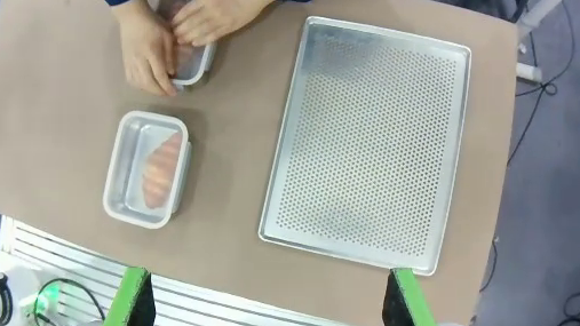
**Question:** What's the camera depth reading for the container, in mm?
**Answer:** ~697mm

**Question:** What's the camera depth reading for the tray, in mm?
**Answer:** ~693mm

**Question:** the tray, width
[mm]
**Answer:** ~310mm

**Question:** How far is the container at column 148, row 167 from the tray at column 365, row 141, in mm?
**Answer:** ~376mm

